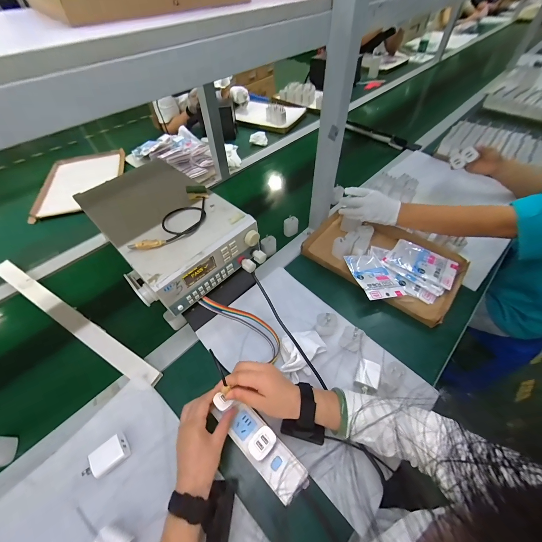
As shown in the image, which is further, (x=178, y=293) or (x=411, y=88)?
(x=411, y=88)

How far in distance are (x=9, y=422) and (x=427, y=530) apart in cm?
78.0

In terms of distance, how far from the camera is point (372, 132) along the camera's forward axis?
41.85 inches

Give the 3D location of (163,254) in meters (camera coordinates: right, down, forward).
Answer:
(-0.186, -0.028, 0.415)

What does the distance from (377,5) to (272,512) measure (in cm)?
85.8

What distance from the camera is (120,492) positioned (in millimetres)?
371

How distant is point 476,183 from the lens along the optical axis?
814mm

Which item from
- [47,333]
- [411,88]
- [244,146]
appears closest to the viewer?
[47,333]

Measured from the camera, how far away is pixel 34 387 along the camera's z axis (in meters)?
0.55

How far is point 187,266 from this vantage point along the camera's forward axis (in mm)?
397

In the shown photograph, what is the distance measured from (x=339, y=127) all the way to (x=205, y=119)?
0.48 meters

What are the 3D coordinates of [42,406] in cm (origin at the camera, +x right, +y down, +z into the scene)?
(-52.2, 30.8, 54.7)

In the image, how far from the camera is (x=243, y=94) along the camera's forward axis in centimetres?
116.7

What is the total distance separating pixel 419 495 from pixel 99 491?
0.47 m

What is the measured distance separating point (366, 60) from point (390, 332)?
1.72 metres

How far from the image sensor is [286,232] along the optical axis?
0.72 meters

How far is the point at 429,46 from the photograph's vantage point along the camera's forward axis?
1.74 m

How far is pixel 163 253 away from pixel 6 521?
0.43m

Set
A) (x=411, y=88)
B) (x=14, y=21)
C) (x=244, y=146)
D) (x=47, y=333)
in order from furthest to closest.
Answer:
1. (x=411, y=88)
2. (x=244, y=146)
3. (x=47, y=333)
4. (x=14, y=21)

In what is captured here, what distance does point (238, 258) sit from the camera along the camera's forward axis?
484 mm

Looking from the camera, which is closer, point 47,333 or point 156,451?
point 156,451

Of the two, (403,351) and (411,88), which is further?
(411,88)

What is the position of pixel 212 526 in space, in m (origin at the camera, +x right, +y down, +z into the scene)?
(-0.080, 0.344, 0.326)
